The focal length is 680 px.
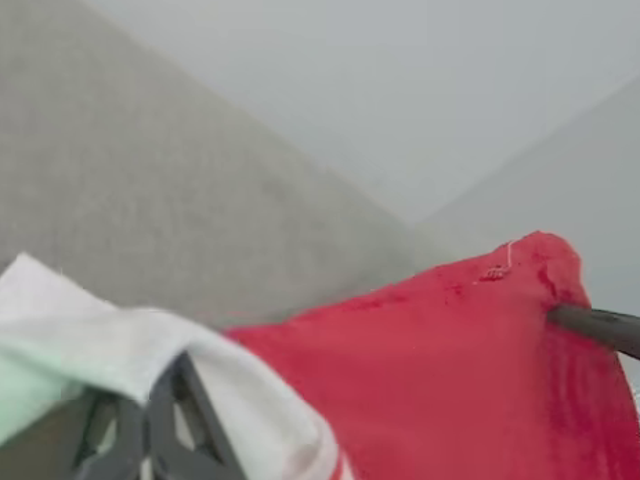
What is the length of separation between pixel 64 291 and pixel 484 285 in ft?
0.860

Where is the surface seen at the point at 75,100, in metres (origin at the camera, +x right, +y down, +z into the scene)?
(-0.091, -0.053, 0.247)

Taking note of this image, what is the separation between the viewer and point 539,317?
42.1cm

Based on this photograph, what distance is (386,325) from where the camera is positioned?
1.048ft

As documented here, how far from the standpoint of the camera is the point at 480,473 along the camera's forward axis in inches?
12.72

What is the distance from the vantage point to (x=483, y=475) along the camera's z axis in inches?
12.76

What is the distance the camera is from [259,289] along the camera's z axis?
0.274 metres

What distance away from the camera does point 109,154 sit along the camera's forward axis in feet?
0.802

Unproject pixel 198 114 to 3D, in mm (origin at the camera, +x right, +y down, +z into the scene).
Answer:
(-56, -58, 316)

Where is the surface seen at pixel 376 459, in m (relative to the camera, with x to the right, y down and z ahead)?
(0.020, 0.083, 0.267)

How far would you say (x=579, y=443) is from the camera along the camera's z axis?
397mm

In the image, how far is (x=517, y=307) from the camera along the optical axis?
1.338ft

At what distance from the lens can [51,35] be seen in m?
0.259
